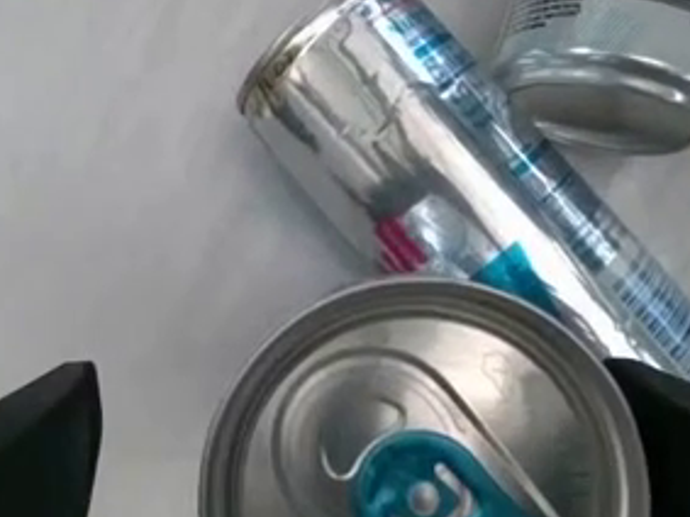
Input: The spot at x=549, y=93 and the spot at x=164, y=137: how much farther off is the second one? Reply in plain English.
Output: Something like 1.2 in.
Input: closest to cam between the spot at x=67, y=425 and the spot at x=305, y=52? Reply in plain English.
Output: Going with the spot at x=67, y=425.
Input: Tell me the distance between the spot at x=549, y=93 and the spot at x=128, y=267. Reply in plain English.
Output: Somewhere around 4.9 in.
Input: How far is the spot at x=67, y=425 to the spot at x=145, y=59? Reply in plain English.
Output: Estimated: 6.5 in.
Input: What's the depth to the spot at x=179, y=303? Reply in plain English.
Output: I'd say 8.9 in.
Input: Give me the depth of the spot at x=128, y=267. Reply in plain English.
Output: 8.9 in from the camera.
